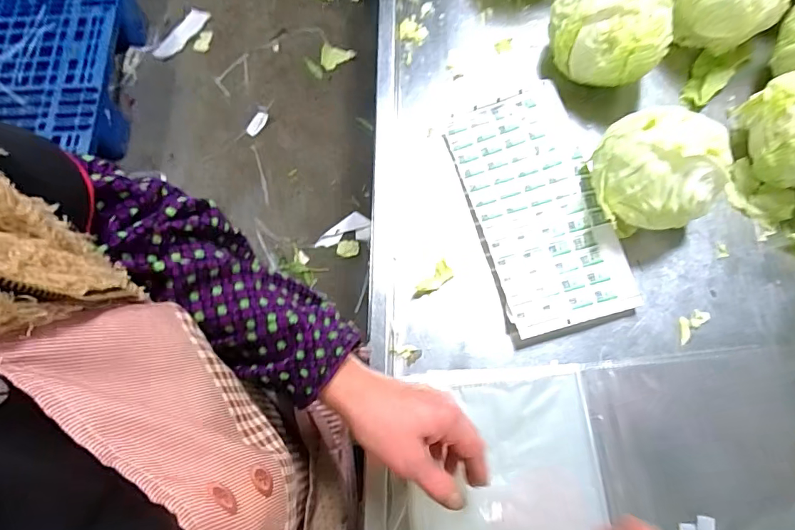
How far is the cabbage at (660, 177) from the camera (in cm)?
43.8
